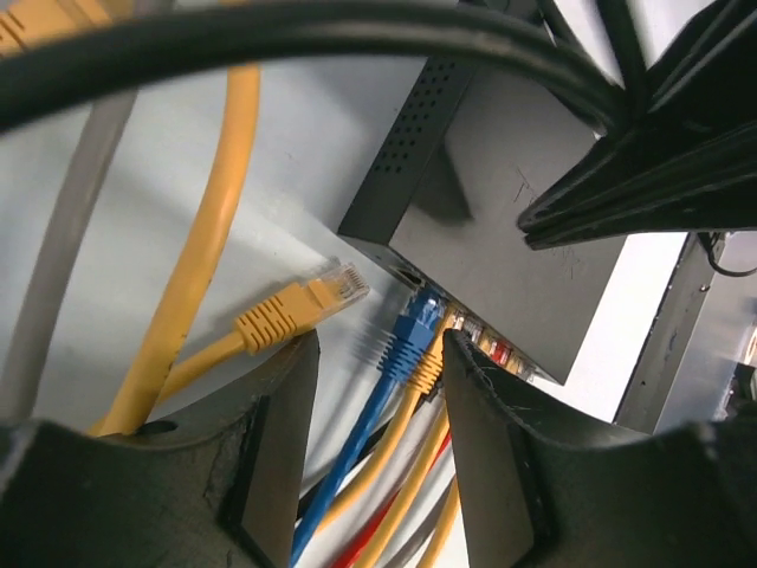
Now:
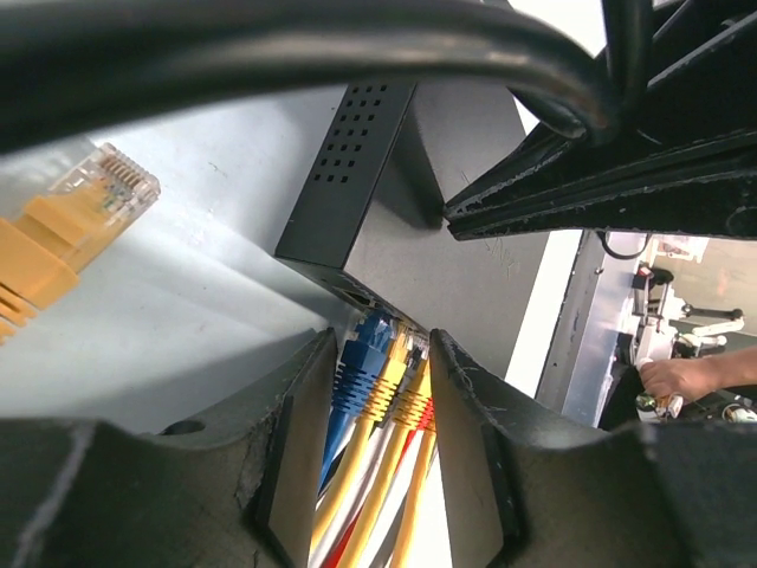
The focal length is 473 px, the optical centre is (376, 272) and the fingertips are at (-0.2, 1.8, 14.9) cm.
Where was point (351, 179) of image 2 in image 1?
[404, 169]
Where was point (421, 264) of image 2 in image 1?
[470, 249]
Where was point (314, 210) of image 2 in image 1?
[372, 195]
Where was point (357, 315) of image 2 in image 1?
[411, 293]
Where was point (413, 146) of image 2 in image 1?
[463, 141]
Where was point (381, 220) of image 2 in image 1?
[428, 205]
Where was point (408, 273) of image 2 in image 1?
[455, 256]
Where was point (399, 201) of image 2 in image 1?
[447, 190]
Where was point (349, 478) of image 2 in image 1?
[393, 448]
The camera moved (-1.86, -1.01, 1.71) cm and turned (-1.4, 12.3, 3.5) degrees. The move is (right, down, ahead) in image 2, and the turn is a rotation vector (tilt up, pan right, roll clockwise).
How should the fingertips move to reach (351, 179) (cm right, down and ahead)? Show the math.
In image 1: (404, 169)
Lens distortion: small
Without the rotation = (404, 169) rotated by (1.4, -12.3, -3.5) degrees = (295, 157)
Shift in x = 295 - 351 = -56 px
Pixels from centre = 295 - 376 = -81 px
Depth = (focal length * move right - pixels from centre * move ahead) / shift = (473 * (-1.86) - (-81) * 1.71) / (-56) = (-879.78 - (-138.51)) / (-56) = -741.27 / (-56) = 13.2 cm
Right of the camera = (x - centre x) * depth / focal length = (351 - 376) * 13.2 / 473 = -0.7 cm
Down from the camera = (y - centre y) * depth / focal length = (179 - 272) * 13.2 / 473 = -2.6 cm
Offset = (right, down, depth) - fingertips = (-0.7, -2.6, 13.2) - (-0.2, 1.8, 14.9) = (-0.5, -4.4, -1.7) cm
Is that point where the fingertips would close? no
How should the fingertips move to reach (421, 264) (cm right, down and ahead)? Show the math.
In image 1: (470, 249)
Lens distortion: small
Without the rotation = (470, 249) rotated by (1.4, -12.3, -3.5) degrees = (365, 235)
Shift in x = 365 - 421 = -56 px
Pixels from centre = 365 - 376 = -11 px
Depth = (focal length * move right - pixels from centre * move ahead) / shift = (473 * (-1.86) - (-11) * 1.71) / (-56) = (-879.78 - (-18.81)) / (-56) = -860.97 / (-56) = 15.4 cm
Right of the camera = (x - centre x) * depth / focal length = (421 - 376) * 15.4 / 473 = 1.5 cm
Down from the camera = (y - centre y) * depth / focal length = (264 - 272) * 15.4 / 473 = -0.3 cm
Offset = (right, down, depth) - fingertips = (1.5, -0.3, 15.4) - (-0.2, 1.8, 14.9) = (1.7, -2.1, 0.5) cm
Is that point where the fingertips would close? no
